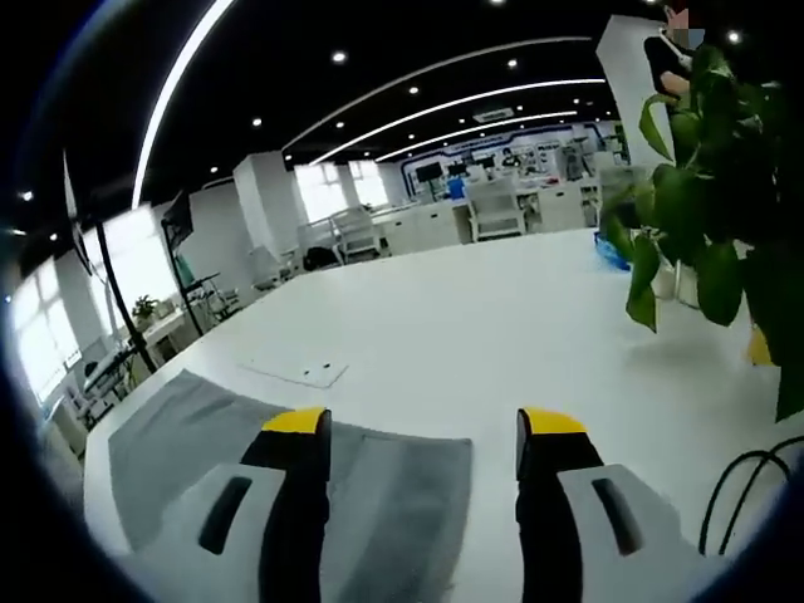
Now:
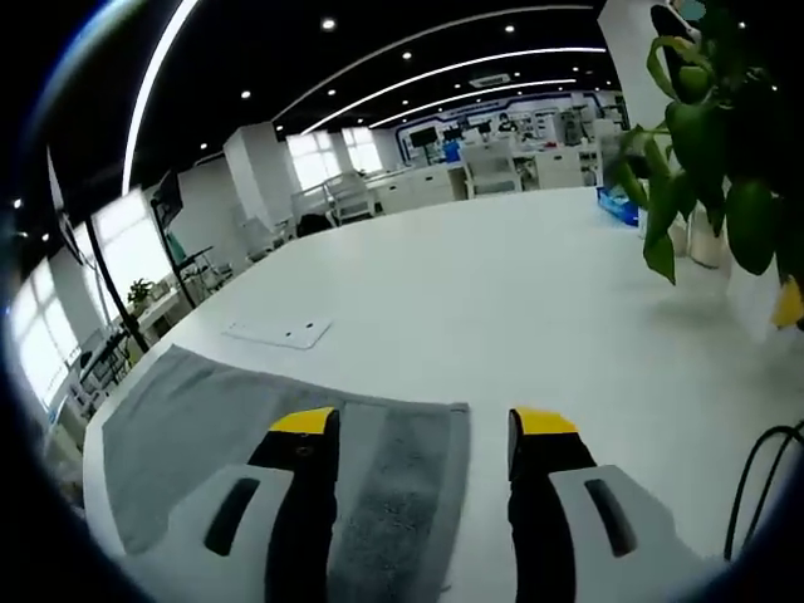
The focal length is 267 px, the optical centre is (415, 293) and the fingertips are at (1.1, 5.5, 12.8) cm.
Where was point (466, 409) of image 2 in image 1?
[470, 443]
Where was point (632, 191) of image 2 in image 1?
[621, 246]
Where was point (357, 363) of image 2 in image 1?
[374, 403]
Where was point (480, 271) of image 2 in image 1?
[483, 320]
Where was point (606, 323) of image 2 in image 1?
[593, 366]
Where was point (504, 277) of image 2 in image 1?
[505, 325]
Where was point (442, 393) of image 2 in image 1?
[449, 431]
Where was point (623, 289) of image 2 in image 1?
[613, 332]
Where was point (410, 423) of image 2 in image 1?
[420, 454]
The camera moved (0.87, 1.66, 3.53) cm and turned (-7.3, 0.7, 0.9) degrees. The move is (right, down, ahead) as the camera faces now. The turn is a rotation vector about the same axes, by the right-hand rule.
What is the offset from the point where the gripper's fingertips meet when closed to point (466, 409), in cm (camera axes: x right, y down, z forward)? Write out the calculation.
In image 1: (470, 443)
Lens distortion: too large to triangulate
Estimated depth: about 16.8 cm
Right of the camera: about 3.5 cm
Down from the camera: about 7.9 cm
Offset = (right, down, depth) - fingertips = (3.5, 7.9, 16.8) - (1.1, 5.5, 12.8) = (2.4, 2.4, 4.0) cm
Would closing now pinch that exact spot? no
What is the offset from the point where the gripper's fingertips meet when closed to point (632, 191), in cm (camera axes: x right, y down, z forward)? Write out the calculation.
In image 1: (621, 246)
Lens distortion: too large to triangulate
Estimated depth: about 17.4 cm
Right of the camera: about 20.4 cm
Down from the camera: about -9.6 cm
Offset = (right, down, depth) - fingertips = (20.4, -9.6, 17.4) - (1.1, 5.5, 12.8) = (19.3, -15.1, 4.6) cm
Would closing now pinch that exact spot? no
